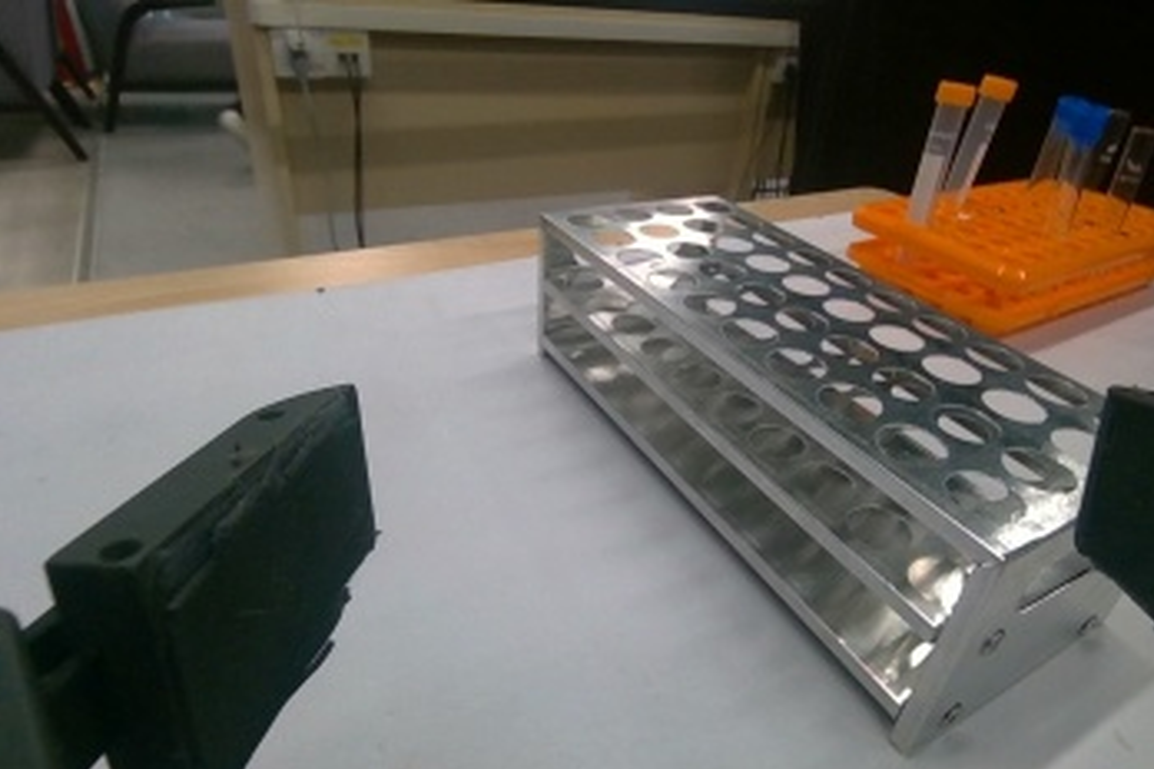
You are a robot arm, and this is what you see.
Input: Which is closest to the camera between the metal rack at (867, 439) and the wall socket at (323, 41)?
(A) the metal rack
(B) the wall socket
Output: A
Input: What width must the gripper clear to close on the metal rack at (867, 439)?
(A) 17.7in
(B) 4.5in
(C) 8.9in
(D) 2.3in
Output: B
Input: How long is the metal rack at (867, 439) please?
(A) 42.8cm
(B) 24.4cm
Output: B
